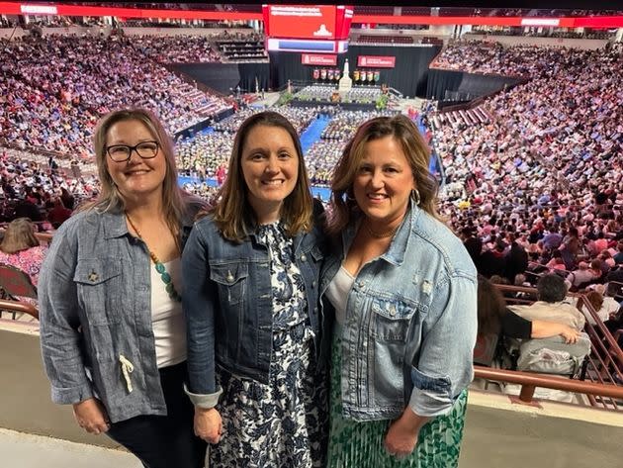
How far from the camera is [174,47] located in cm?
2912

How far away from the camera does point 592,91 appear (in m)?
17.8

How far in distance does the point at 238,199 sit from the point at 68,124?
19.2 meters

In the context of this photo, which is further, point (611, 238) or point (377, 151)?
point (611, 238)

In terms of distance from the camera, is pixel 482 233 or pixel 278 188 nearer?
pixel 278 188

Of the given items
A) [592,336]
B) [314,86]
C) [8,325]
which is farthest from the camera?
[314,86]

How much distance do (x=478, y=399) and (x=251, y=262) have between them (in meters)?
1.14

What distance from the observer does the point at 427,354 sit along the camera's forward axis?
3.73 feet

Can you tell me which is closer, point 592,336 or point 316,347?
point 316,347

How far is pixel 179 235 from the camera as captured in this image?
134cm

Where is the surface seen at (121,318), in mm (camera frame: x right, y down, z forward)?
(-528, 233, 1262)

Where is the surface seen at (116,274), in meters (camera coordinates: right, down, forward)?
(-0.53, 0.11, 1.24)

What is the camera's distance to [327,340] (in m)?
1.33

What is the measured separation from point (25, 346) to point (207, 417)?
119 cm

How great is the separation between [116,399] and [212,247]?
58 centimetres

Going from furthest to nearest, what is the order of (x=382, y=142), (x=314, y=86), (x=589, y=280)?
1. (x=314, y=86)
2. (x=589, y=280)
3. (x=382, y=142)

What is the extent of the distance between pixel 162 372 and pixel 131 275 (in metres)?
0.34

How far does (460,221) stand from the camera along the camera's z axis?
26.3ft

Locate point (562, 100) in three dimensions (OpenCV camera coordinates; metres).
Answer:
(10.18, -5.42, 18.45)

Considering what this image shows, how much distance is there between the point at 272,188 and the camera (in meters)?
1.14

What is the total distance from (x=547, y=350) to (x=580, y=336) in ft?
0.50

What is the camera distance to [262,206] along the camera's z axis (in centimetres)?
121

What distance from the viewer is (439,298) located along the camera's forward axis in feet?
3.62
